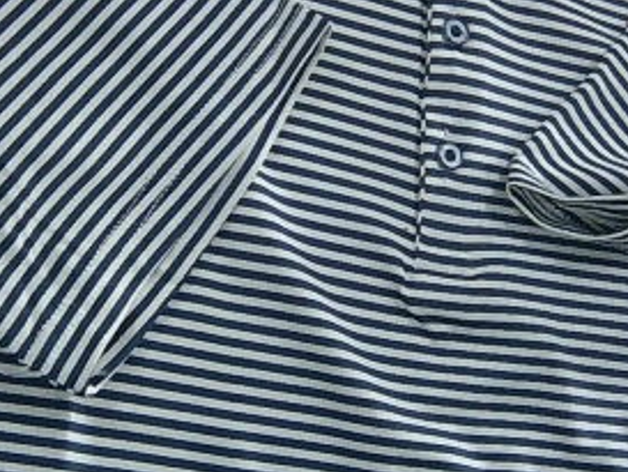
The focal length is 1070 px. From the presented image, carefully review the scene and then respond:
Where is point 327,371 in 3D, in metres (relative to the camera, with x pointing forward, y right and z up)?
(0.380, 0.005, -0.048)

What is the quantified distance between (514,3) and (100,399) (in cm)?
23.4

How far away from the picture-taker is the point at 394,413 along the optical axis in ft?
1.265

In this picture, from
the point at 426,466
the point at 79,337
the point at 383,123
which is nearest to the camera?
the point at 79,337

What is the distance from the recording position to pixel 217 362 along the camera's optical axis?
14.59 inches

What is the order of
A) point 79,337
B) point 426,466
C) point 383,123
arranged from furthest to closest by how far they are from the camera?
1. point 383,123
2. point 426,466
3. point 79,337

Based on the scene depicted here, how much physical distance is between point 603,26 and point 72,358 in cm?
26.7

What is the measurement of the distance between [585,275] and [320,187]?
116 millimetres

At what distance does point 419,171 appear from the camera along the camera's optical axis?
1.353 ft

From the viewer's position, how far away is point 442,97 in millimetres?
419

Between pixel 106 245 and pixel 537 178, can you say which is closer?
pixel 106 245

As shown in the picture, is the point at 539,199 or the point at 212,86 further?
the point at 539,199

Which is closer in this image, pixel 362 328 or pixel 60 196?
pixel 60 196

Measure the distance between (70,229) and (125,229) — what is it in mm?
19

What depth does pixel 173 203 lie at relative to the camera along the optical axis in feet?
1.234

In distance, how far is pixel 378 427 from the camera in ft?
1.253

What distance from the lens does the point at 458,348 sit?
15.90 inches

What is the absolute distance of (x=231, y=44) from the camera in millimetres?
395

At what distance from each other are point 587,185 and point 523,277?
49 mm

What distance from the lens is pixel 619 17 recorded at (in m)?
0.466

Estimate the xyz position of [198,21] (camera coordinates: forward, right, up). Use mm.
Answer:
(392, -42, 79)

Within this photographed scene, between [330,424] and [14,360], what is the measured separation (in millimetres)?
111

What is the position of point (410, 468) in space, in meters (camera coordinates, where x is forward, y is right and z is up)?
(0.385, 0.034, -0.083)
